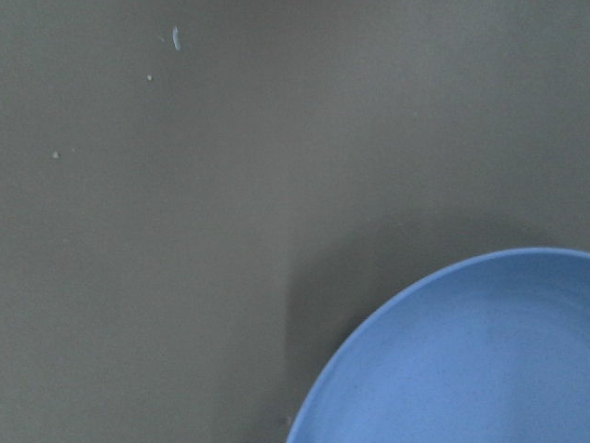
Operator: What's the z-distance of the point at (318, 148) from the camera? (in cm)
Robot: 20.3 cm
Operator: 10 cm: is the point at (274, 303) farther than that from the camera? Reply YES or NO.
Robot: YES
Operator: How far away from the viewer does the point at (535, 259) sit? (in cm)
Robot: 19.6 cm
Operator: Kindly provide the distance between the point at (471, 338) and the point at (12, 332). (in cm)
Robot: 20.6 cm
Operator: Not the pixel distance, the real one: how far is the point at (387, 372) from the point at (331, 158)? (in cm)
Robot: 10.2 cm
Operator: From this vantage point, how far off is the point at (12, 332)? (in cm)
Robot: 18.5 cm
Operator: How far away from the viewer does the point at (331, 158) sit? (in cm)
Robot: 20.4 cm
